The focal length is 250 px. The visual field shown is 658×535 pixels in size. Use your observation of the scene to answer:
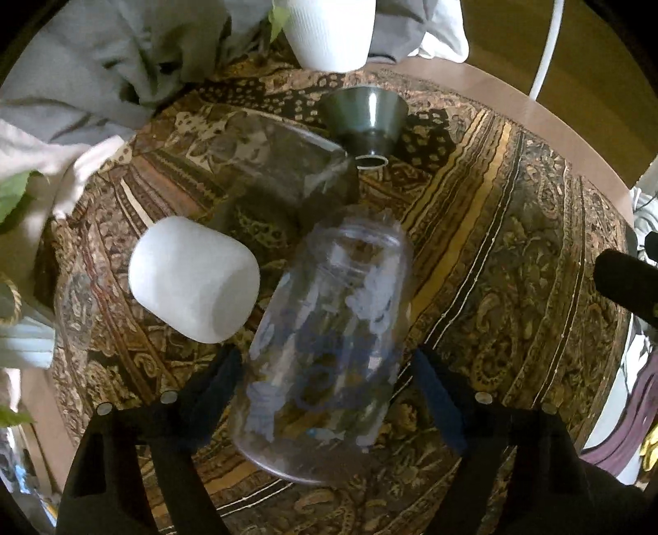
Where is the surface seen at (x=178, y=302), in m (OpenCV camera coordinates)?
(-0.077, 0.012, 0.116)

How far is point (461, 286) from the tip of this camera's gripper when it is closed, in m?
0.098

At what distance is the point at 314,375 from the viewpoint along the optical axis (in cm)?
8.5

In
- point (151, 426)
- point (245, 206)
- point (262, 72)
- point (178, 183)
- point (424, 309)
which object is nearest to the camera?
point (151, 426)

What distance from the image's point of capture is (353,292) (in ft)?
0.323

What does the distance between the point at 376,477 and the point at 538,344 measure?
142mm

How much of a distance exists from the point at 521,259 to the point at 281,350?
18.2 centimetres

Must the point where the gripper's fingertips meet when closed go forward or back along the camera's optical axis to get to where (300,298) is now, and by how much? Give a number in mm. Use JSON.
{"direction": "back", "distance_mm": 31}

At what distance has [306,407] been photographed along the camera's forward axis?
0.265ft

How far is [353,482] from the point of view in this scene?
11.8 centimetres

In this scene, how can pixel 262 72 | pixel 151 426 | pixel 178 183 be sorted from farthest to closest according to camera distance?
pixel 262 72 > pixel 178 183 > pixel 151 426

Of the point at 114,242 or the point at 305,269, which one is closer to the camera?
the point at 305,269

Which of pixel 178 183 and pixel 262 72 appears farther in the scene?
pixel 262 72

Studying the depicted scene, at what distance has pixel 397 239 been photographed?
112 mm

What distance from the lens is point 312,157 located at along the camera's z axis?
0.133m

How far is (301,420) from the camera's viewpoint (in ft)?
0.258

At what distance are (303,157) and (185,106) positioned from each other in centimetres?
32.2

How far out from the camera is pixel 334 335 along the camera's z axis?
92 millimetres

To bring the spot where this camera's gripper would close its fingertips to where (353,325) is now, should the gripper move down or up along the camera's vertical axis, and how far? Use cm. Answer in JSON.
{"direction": "up", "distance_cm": 1.7}

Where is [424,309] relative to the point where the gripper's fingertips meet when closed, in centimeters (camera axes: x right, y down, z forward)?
(6.2, -1.5, 2.1)

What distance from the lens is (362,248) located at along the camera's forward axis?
0.349ft

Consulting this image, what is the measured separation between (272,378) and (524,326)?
0.167 meters

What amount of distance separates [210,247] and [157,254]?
1.27 inches

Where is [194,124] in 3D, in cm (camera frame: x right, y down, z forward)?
(-18.5, -21.7, 27.2)

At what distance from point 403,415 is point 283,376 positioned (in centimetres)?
8.8

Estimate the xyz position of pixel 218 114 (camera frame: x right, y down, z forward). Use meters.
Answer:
(-0.147, -0.226, 0.270)
